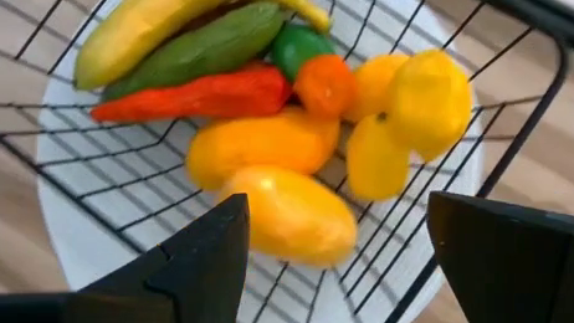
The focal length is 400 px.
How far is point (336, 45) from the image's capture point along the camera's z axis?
331 mm

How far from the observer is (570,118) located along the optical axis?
0.31 metres

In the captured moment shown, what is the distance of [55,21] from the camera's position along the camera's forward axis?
0.36m

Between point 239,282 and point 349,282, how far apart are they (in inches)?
9.78

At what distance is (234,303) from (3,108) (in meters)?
0.37

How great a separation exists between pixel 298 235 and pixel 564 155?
0.23 m

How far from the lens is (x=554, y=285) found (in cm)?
6.0

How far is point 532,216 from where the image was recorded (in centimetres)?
7.4

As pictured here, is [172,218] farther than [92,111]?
Yes

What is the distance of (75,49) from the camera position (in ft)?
1.16

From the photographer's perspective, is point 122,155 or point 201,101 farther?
point 122,155

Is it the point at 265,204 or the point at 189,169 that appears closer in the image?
the point at 265,204

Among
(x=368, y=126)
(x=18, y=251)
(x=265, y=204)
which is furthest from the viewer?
(x=18, y=251)

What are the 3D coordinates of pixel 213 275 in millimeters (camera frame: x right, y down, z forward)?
(-13, 20, 75)

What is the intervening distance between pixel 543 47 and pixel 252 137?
249 millimetres

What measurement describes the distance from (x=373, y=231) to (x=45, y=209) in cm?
27.6

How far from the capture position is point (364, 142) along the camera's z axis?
0.28 metres

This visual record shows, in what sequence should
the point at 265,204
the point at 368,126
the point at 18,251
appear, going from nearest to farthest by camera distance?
1. the point at 265,204
2. the point at 368,126
3. the point at 18,251

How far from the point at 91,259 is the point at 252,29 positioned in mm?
232

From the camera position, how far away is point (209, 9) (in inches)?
11.61

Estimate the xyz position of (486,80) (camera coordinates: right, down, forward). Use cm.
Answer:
(16.4, -6.7, 32.0)

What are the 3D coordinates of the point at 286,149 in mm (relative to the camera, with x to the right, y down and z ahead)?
(0, -8, 274)

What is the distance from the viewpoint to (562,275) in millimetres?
59
